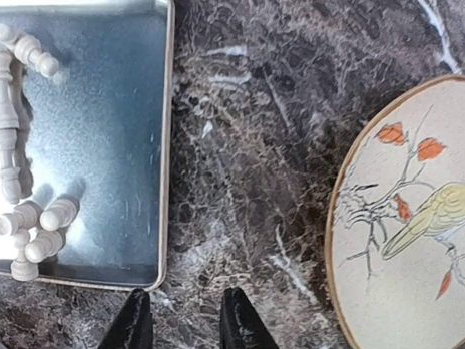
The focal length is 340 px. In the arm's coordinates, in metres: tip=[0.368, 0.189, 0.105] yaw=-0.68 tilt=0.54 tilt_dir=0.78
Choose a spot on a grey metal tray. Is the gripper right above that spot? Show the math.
Grey metal tray: at (97, 147)
Spot straight below the gripper: (176, 237)
Offset right in the picture ≈ -0.043 m
Offset up in the picture ≈ 0.050 m
Picture right, in the arm's axes = (cos(yaw), sin(yaw)) = (cos(-0.68), sin(-0.68)) = (0.778, -0.629)
Picture up, in the arm's axes = (-sin(yaw), cos(yaw)) = (0.629, 0.778)
Move = offset right · picture right + offset up · picture up = -0.043 · (0.778, -0.629) + 0.050 · (0.629, 0.778) = (-0.002, 0.066) m
New position = tip + move = (0.368, 0.189) + (-0.002, 0.066) = (0.366, 0.255) m
Distance to move = √((-0.002)² + 0.066²) = 0.066 m
Lined up (within 0.02 m)? 0.066 ≥ 0.02, so no
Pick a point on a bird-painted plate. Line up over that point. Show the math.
Bird-painted plate: at (420, 229)
Spot straight below the gripper: (176, 237)
Offset right in the picture ≈ 0.159 m
Offset up in the picture ≈ -0.007 m, after correcting for the viewing angle (in raw pixels, the point is above the landing spot)
Picture right, in the arm's axes = (cos(yaw), sin(yaw)) = (cos(-0.68), sin(-0.68)) = (0.778, -0.629)
Picture up, in the arm's axes = (-sin(yaw), cos(yaw)) = (0.629, 0.778)
Move = offset right · picture right + offset up · picture up = 0.159 · (0.778, -0.629) + (-0.007) · (0.629, 0.778) = (0.119, -0.105) m
New position = tip + move = (0.368, 0.189) + (0.119, -0.105) = (0.487, 0.084) m
Distance to move = √(0.119² + (-0.105)²) = 0.159 m
Lined up before the move (within 0.02 m)? 0.159 ≥ 0.02, so no
